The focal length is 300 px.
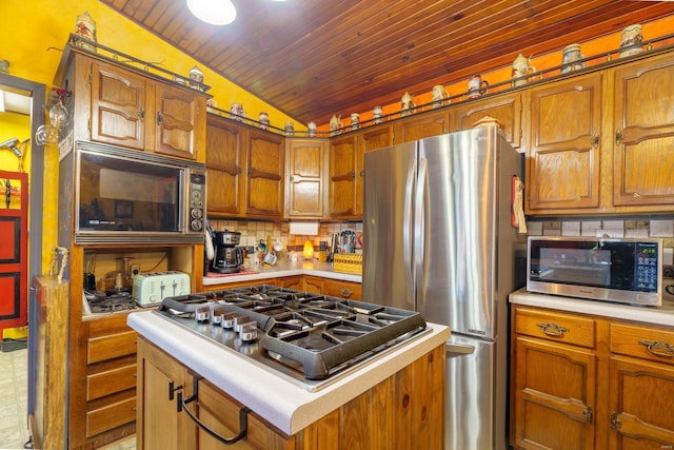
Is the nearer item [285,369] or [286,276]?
[285,369]

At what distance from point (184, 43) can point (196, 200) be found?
149 centimetres

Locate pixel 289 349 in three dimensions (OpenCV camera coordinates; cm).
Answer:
(-10, 25, 62)

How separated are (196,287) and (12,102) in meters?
2.42

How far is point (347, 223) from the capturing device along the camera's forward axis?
10.8 feet

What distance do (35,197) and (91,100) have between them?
2.80 feet

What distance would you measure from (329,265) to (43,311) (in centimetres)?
212

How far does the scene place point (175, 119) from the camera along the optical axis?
6.48ft

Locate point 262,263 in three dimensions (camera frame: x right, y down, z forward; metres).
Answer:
(-0.76, 0.40, 3.09)

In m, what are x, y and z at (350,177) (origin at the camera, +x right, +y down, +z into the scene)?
(0.13, -0.46, 2.91)

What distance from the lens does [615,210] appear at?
1715 mm

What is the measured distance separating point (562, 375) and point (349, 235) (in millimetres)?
1995

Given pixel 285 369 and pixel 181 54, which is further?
pixel 181 54

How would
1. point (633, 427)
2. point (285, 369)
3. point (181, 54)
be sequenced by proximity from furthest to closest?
point (181, 54), point (633, 427), point (285, 369)

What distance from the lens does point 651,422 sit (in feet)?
4.42

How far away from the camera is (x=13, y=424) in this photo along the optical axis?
1903mm

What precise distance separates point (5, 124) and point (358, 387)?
4741mm

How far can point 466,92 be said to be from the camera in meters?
2.33

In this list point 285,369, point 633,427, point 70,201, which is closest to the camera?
point 285,369

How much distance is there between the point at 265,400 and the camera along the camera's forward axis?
528mm

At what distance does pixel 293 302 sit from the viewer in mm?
1079

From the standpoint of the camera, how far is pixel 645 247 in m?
1.43

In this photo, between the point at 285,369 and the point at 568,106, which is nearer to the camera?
the point at 285,369
